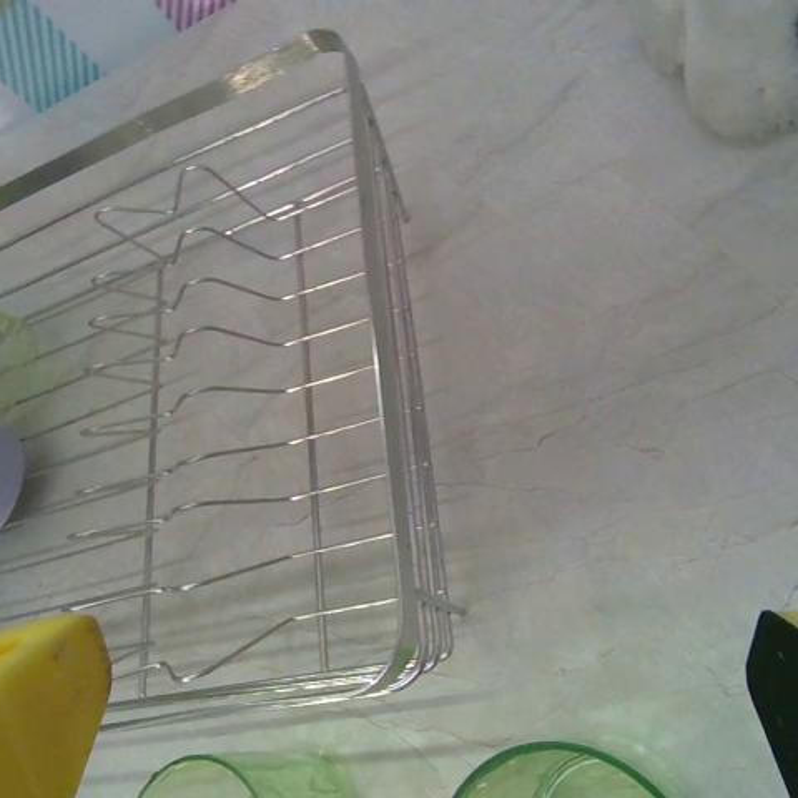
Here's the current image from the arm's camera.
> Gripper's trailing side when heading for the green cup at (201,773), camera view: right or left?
Right.
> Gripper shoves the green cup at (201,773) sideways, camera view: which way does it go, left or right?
Left.
